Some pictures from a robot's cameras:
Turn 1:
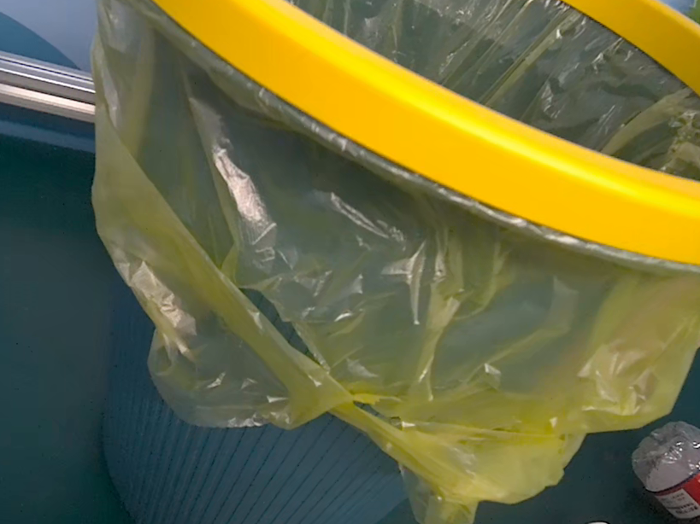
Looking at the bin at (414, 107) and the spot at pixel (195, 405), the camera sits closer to the bin at (414, 107).
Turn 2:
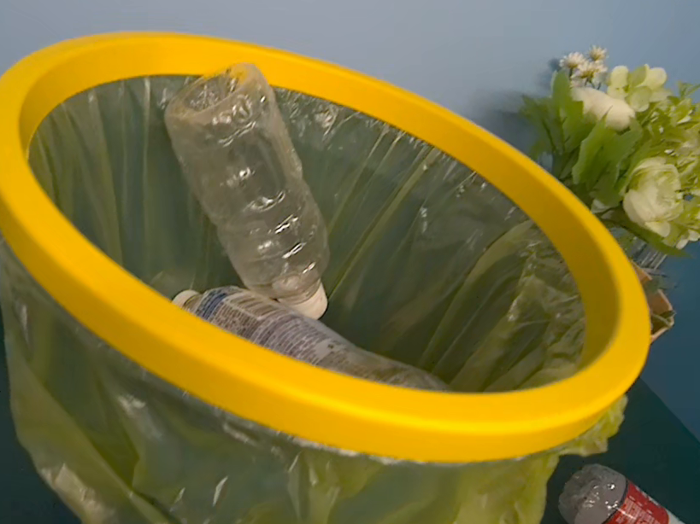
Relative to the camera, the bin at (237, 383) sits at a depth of 140 millimetres.
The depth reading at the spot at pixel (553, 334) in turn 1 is 173 millimetres.
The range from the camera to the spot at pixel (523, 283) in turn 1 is 161 millimetres.
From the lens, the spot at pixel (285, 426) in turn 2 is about 144 millimetres away.
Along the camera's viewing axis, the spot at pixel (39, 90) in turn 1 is 451 millimetres out.
